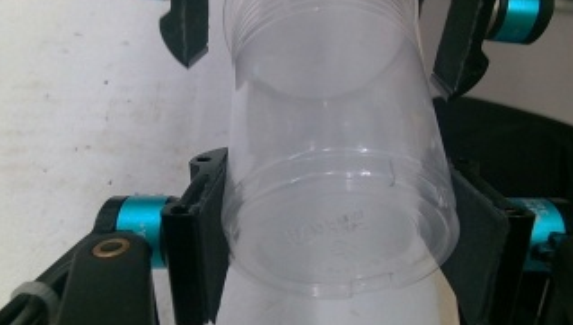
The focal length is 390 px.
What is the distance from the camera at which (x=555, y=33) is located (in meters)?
1.094

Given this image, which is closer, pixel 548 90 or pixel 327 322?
pixel 327 322

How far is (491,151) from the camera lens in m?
0.394

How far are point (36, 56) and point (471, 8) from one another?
0.258 metres

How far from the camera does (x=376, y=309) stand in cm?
19.9

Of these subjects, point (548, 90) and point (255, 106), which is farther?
point (548, 90)

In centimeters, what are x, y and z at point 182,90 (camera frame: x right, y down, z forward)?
(-6.6, -4.5, 25.0)

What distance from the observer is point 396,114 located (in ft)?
0.290

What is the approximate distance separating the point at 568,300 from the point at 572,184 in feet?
1.268

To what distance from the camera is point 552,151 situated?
39.3 centimetres

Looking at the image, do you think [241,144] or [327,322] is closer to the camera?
[241,144]

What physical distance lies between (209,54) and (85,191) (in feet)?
0.380

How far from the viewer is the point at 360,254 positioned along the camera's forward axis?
92mm

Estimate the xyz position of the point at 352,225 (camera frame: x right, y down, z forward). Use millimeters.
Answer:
(15, 14, 86)

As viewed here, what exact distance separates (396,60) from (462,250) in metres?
0.049

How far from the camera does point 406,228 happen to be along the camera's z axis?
0.087 metres

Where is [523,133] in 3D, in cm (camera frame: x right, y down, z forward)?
(25.0, -3.0, 40.5)

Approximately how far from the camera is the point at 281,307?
19.7cm

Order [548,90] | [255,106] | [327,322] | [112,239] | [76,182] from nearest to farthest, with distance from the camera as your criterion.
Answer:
1. [112,239]
2. [255,106]
3. [327,322]
4. [76,182]
5. [548,90]

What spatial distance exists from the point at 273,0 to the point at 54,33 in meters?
0.218

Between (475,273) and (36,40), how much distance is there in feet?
0.952

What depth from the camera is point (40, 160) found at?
22.5 centimetres

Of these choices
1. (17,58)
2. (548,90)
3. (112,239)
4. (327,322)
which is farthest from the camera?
(548,90)
